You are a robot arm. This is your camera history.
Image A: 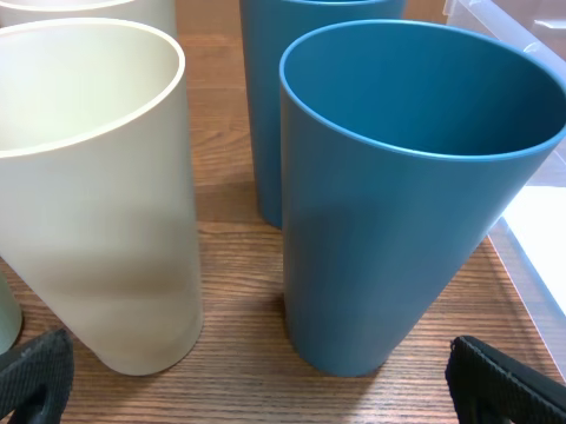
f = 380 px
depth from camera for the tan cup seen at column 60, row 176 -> 4 in.
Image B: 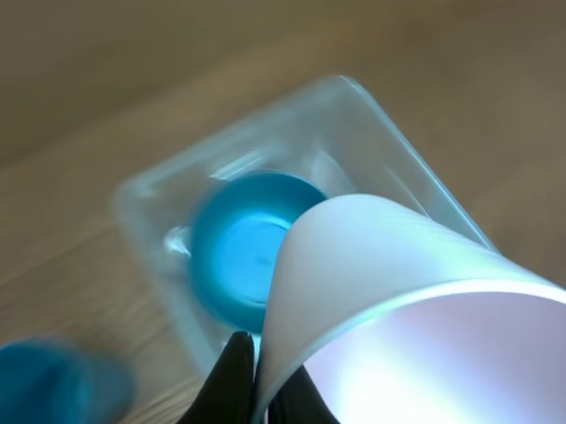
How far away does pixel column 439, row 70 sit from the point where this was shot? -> 24 in.
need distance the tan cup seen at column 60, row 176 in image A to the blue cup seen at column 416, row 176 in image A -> 4 in.
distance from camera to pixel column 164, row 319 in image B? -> 17 in.
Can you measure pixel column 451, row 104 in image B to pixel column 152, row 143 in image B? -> 17 in.
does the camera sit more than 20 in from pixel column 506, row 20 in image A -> No.
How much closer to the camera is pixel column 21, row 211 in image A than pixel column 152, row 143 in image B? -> 17 in.
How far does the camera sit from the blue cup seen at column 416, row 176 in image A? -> 4 in.
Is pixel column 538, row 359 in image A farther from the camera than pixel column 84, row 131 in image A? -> Yes.
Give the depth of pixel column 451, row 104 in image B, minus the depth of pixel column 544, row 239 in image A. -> 14 in.
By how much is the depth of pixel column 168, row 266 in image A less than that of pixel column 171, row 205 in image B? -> 13 in.
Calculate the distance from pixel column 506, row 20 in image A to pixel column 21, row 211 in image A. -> 11 in.
